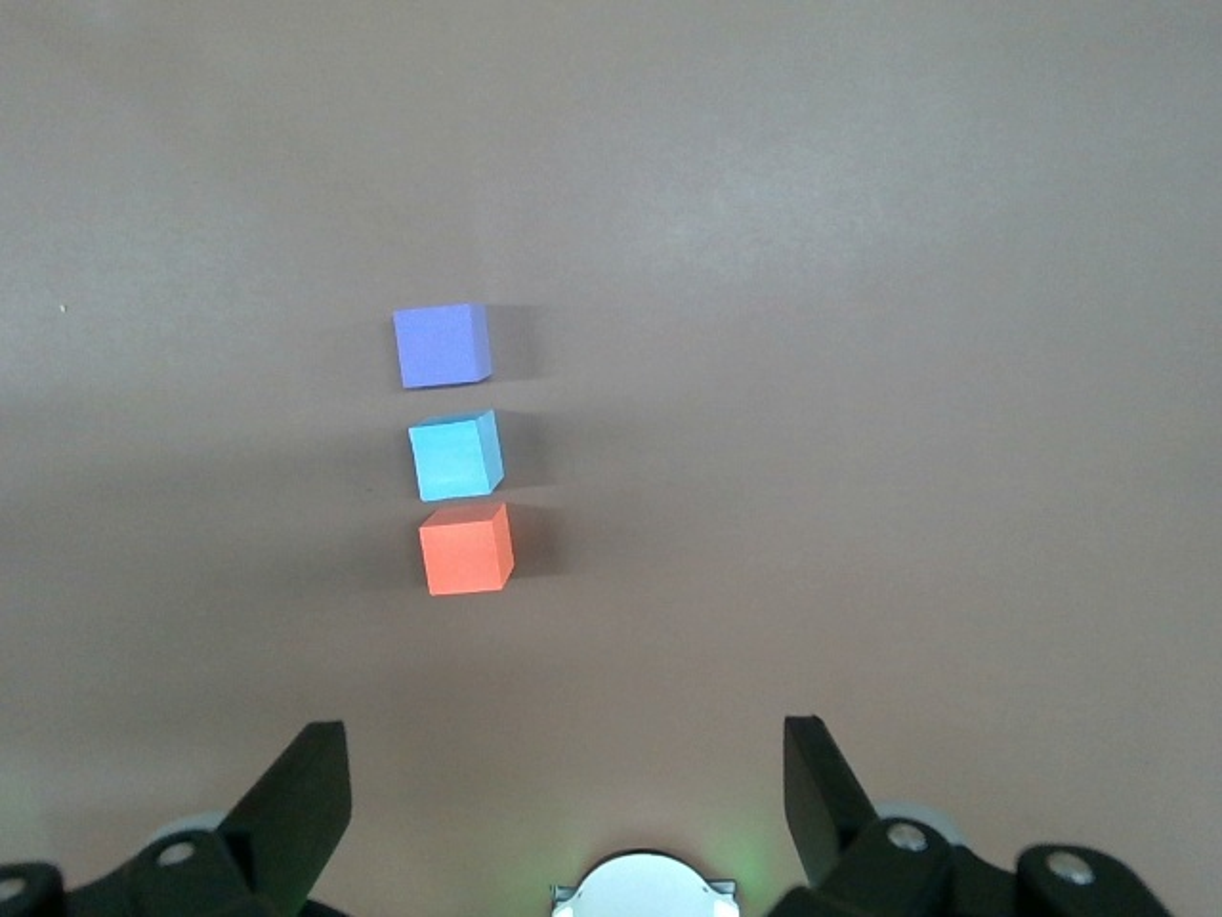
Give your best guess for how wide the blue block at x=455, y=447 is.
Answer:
6.8 cm
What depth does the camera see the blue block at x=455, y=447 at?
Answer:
58.1 cm
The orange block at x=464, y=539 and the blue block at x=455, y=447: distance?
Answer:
7.8 cm
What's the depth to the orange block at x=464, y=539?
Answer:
60.4 cm
